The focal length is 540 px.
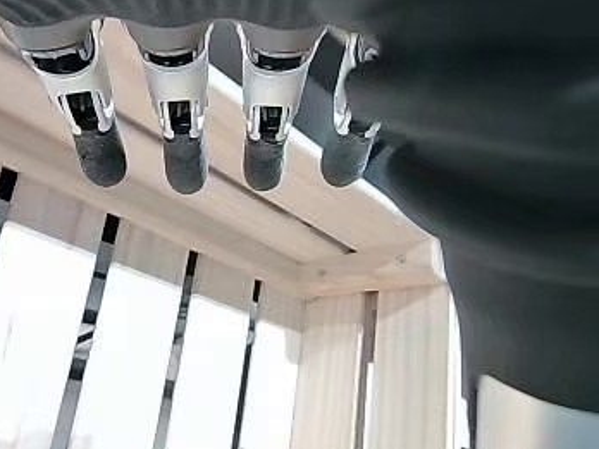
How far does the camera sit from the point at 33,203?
0.344 metres

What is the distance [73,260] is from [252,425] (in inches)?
8.20

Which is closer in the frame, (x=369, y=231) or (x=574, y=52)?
(x=574, y=52)

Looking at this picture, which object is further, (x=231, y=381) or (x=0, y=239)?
(x=231, y=381)

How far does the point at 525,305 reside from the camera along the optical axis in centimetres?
7.8

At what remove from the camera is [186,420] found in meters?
0.397

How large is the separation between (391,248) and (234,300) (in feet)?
0.454

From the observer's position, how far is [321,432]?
0.455 m

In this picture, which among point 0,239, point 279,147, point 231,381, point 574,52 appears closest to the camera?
point 574,52

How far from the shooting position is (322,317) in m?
0.504

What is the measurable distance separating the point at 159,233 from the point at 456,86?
373 mm

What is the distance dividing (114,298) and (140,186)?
8.4 cm

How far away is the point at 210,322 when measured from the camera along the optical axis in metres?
0.432

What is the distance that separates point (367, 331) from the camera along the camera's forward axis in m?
0.475

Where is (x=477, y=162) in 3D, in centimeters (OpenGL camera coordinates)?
(2.0, 0.7, -6.7)

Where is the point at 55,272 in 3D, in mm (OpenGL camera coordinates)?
(-164, -32, -344)

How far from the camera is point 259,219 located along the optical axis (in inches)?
16.93

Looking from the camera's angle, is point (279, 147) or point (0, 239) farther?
point (0, 239)

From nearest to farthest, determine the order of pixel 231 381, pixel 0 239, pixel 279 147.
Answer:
1. pixel 279 147
2. pixel 0 239
3. pixel 231 381

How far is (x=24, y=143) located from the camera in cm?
33.4

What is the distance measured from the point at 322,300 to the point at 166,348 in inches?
6.71

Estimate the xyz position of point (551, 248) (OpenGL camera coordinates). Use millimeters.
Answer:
(29, -3, -68)

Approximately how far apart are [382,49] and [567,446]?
0.227ft
